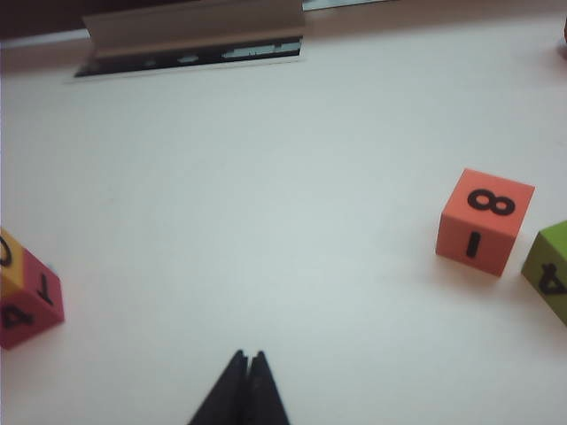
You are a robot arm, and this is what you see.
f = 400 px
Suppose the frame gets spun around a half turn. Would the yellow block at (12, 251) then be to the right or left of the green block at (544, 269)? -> right
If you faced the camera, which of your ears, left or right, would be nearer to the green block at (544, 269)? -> left
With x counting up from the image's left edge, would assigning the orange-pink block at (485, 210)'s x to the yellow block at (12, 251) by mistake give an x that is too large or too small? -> too large
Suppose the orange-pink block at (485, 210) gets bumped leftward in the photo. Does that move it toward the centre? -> yes
